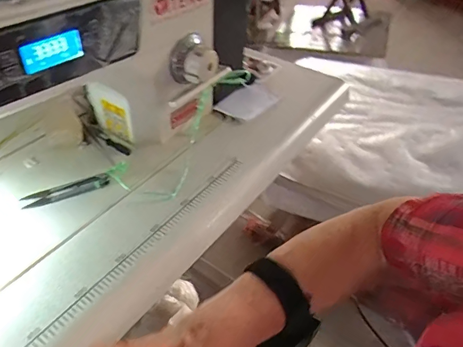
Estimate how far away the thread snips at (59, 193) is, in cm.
48.3
